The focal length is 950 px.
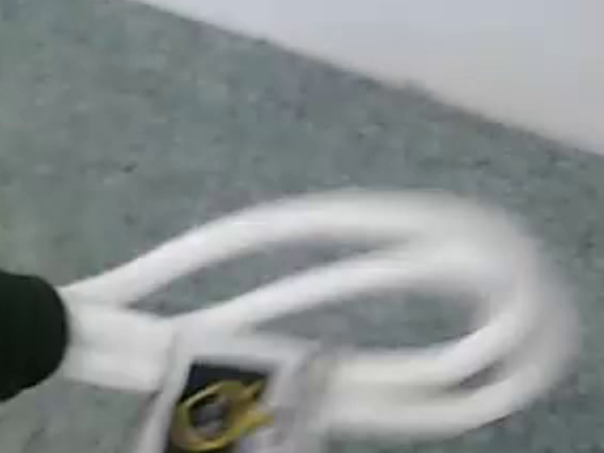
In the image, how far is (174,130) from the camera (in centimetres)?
40.2

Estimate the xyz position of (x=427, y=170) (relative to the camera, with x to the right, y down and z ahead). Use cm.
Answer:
(5.3, -2.3, 42.3)

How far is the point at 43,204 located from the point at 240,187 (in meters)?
0.080

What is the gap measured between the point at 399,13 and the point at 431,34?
17 mm

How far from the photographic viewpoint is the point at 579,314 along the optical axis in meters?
0.386

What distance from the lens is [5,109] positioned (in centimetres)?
39.0

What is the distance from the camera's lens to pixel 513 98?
44.4 centimetres

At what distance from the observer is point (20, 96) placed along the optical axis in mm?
396

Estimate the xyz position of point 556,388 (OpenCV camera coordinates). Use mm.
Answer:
(93, 60, 361)

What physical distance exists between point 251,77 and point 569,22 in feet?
0.429

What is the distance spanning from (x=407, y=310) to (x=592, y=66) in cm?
13.4

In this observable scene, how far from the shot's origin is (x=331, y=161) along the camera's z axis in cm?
41.2

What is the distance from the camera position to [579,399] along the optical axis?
1.181ft

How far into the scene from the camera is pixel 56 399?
31.2 cm

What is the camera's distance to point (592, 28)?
412 millimetres

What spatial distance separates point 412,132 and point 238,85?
0.259ft

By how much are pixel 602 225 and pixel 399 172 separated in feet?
0.284

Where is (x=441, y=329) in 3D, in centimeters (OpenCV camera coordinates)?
(5.4, 4.0, 37.6)
